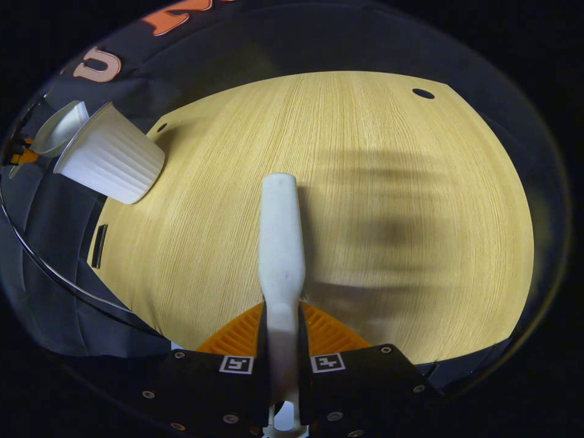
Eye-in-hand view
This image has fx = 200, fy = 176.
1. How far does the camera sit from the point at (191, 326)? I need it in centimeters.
16.8 centimeters
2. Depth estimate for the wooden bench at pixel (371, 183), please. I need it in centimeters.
17.7 centimeters
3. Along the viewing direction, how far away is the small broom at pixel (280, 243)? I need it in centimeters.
12.5 centimeters
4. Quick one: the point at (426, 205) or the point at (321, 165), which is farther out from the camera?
the point at (321, 165)
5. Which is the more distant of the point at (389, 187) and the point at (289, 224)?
the point at (389, 187)
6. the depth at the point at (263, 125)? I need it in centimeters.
25.0 centimeters
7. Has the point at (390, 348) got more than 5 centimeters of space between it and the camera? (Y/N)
Y
